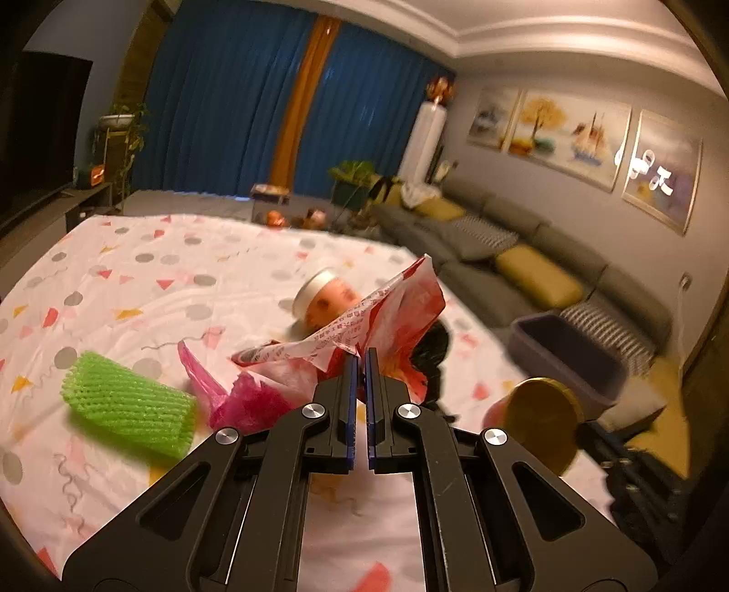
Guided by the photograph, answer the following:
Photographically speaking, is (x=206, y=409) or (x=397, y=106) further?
(x=397, y=106)

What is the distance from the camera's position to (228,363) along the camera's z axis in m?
0.237

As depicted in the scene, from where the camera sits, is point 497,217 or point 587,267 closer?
point 587,267

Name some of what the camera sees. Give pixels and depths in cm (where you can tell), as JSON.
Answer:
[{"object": "patterned sheet", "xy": [137, 273], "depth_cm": 29.0}, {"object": "green foam net", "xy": [128, 405]}, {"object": "cup", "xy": [542, 424], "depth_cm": 15.4}]

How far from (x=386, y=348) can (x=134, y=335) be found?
0.255m

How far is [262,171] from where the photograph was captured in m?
2.806

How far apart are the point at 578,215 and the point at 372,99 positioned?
2.579 metres

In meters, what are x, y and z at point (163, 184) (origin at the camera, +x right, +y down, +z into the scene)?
(-2.251, -1.209, 2.410)

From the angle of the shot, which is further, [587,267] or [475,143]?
[475,143]

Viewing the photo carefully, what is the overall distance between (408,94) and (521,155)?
1.678 m

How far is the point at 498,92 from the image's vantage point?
224.8cm

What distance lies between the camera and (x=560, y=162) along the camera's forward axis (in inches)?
68.27

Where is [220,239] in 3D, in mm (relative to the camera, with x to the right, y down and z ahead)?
(-253, -91, 448)

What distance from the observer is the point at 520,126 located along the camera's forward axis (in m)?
2.071

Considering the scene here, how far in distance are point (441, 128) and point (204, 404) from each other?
3612 mm

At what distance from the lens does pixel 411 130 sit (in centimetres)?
312.2

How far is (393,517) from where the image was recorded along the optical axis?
154 millimetres

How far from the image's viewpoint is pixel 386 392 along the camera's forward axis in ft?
0.310
